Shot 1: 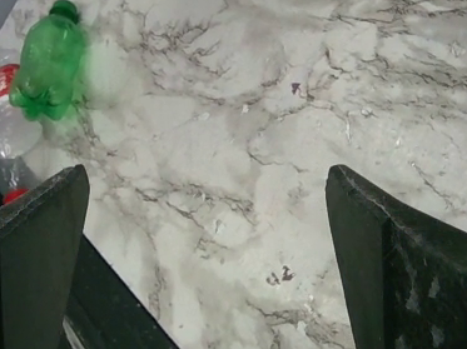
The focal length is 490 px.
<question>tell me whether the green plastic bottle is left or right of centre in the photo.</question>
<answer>left</answer>
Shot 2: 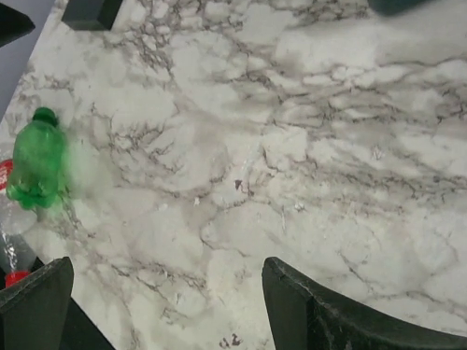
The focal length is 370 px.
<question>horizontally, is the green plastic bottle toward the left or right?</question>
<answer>left</answer>
